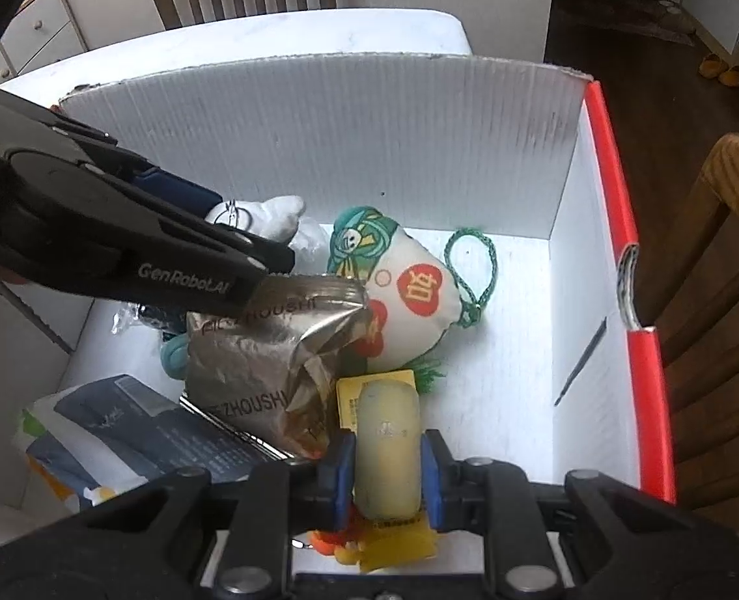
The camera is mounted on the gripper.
camera to the surface at [459, 429] distance pls
Tell me briefly.
Depth: 209 millimetres.
Tell me how far it is between the dark blue booklet at [153, 430] and the surface at [663, 258]. Tell me briefly.
Around 467 millimetres, point to point.
Which is nearer in depth, the crumpled silver-brown foil bag at [264, 358] or the white cardboard box at [336, 144]? Tell me briefly.
The crumpled silver-brown foil bag, by the look of it.
Give me the depth of the surface at [337, 352]. Tell me briefly.
I'd estimate 179 millimetres.
